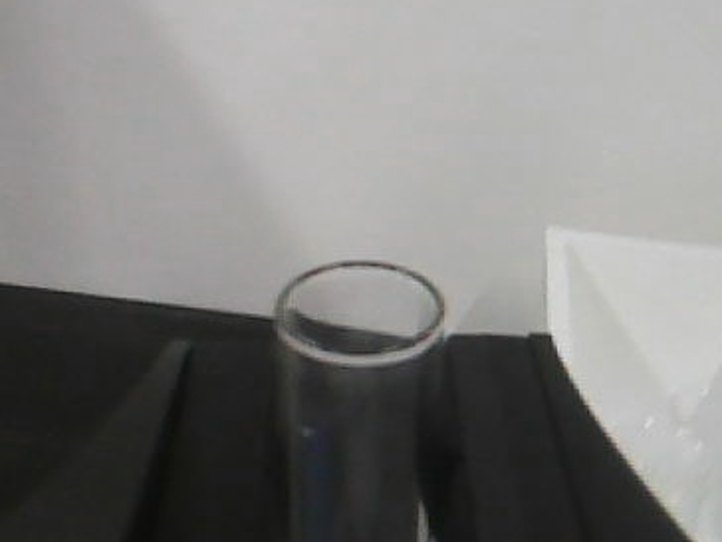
the upright test tube located at x=356, y=519 camera distance: 10.6 cm.
lens-to-point at x=719, y=404 distance: 57.1 cm.
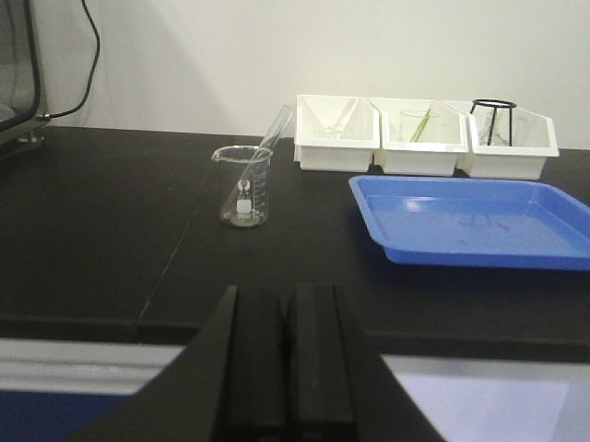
the point at x=103, y=35 camera distance: 104.8 cm.
lens-to-point at x=567, y=371 distance: 43.7 cm.
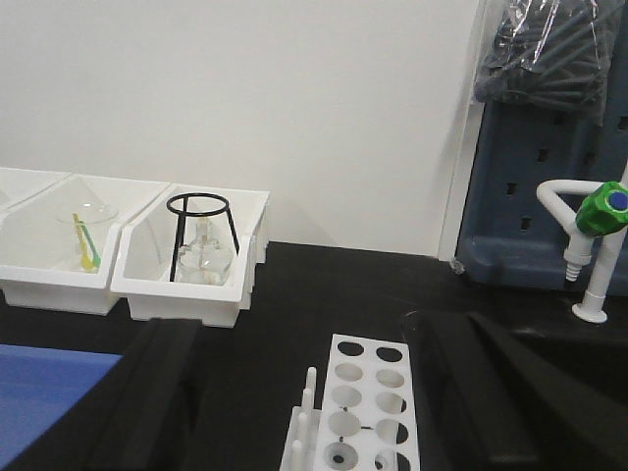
the point at x=243, y=159 camera distance: 80.3 cm.
lens-to-rack located at x=365, y=397 distance: 37.2 cm.
